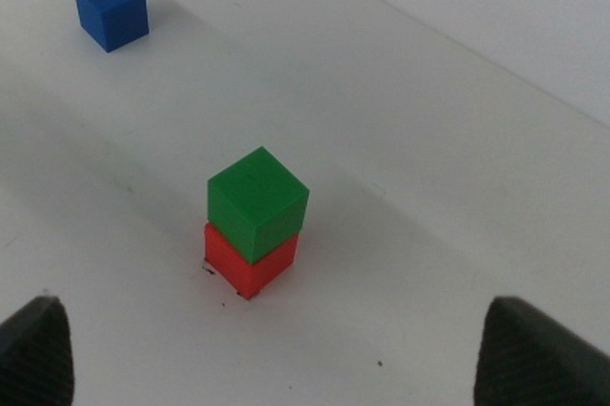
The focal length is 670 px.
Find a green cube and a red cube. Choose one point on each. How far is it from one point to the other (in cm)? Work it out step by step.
Green cube: pixel (257, 197), depth ≈ 43.8 cm
Red cube: pixel (250, 263), depth ≈ 46.8 cm
Difference across the image ≈ 4.8 cm
Depth difference = 46.8 − 43.8 = 3.0 cm
Total distance = √(difference across the image² + depth difference²) = √(4.8² + 3.0²) = 5.7 cm
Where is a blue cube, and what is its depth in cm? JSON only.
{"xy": [111, 6], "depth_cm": 62.0}
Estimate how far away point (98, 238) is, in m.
0.54
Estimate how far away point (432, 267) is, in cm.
53.6
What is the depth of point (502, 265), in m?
0.54
